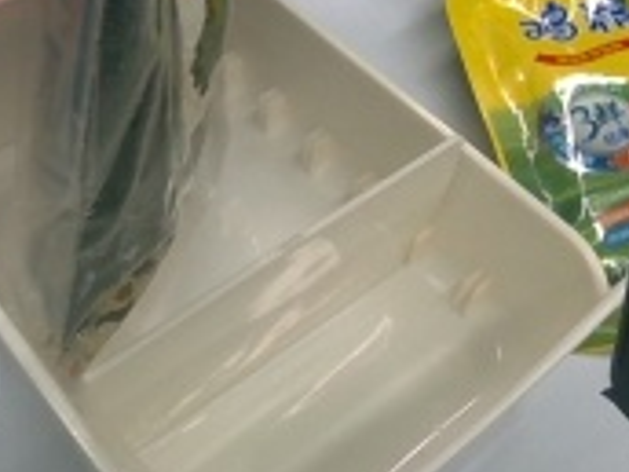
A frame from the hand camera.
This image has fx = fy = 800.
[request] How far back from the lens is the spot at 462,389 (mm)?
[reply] 242 mm
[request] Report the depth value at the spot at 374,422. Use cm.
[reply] 23.2 cm
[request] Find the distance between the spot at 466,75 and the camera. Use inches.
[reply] 13.2 in
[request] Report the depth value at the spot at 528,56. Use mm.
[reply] 318 mm
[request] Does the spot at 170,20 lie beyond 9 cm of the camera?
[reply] Yes
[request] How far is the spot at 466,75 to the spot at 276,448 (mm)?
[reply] 183 mm
